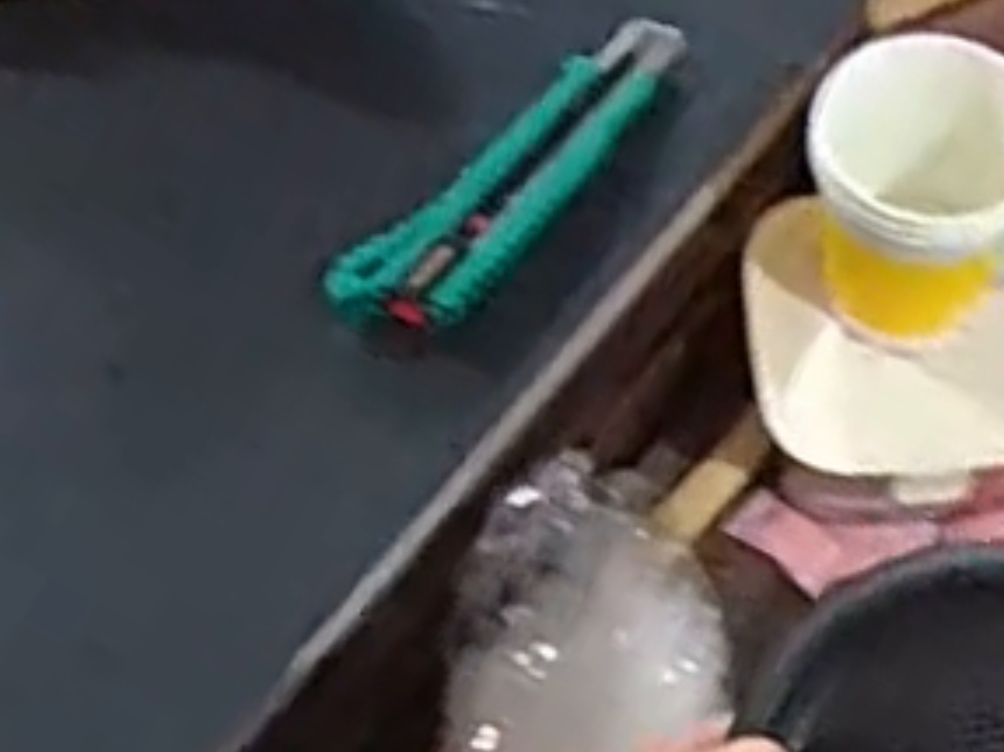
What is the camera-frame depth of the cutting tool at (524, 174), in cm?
67.0
